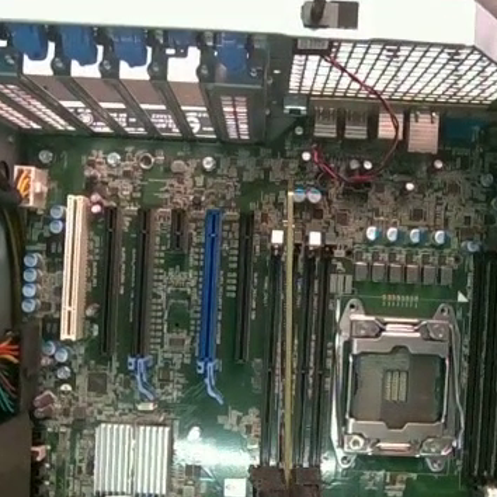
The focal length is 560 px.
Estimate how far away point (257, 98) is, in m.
0.248
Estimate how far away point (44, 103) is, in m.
0.275
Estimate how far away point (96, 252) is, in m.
0.342
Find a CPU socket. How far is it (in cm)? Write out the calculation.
Position in the image: (396, 405)
Endpoints: (394, 318), (399, 455)
Size in pixels = √((399 - 394)² + (455 - 318)²) = 137 px
Physical size ≈ 8.4 cm
Distance from the camera = focal length × physical size / size in pixels = 560 × 8.4 / 137 = 34.3 cm
